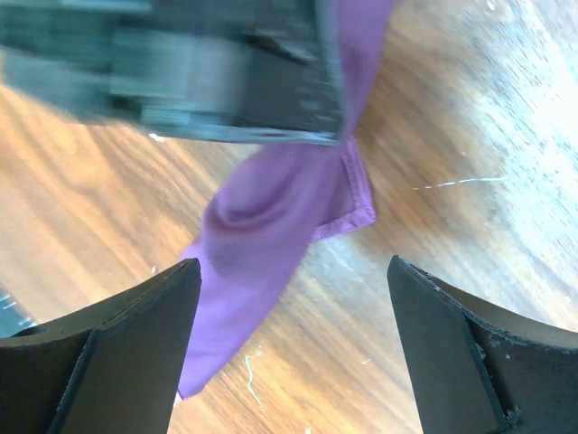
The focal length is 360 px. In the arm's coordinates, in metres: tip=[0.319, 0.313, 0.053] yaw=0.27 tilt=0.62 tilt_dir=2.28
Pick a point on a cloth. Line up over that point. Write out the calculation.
Cloth: pixel (293, 194)
Where the gripper would land: (312, 238)
Offset right in the image ≈ -0.007 m
Offset up in the image ≈ 0.024 m
Image right, in the arm's axes = (cos(yaw), sin(yaw)) = (cos(0.27), sin(0.27)) = (0.964, 0.267)
Image up, in the arm's axes = (-sin(yaw), cos(yaw)) = (-0.267, 0.964)
Move = offset right × image right + offset up × image up = -0.007 × (0.964, 0.267) + 0.024 × (-0.267, 0.964) = (-0.013, 0.021) m
Target = tip + move = (0.319, 0.313) + (-0.013, 0.021) = (0.306, 0.334) m
Length of the move = √((-0.013)² + 0.021²) = 0.025 m
Lined up before moving (within 0.02 m)? 0.025 ≥ 0.02, so no
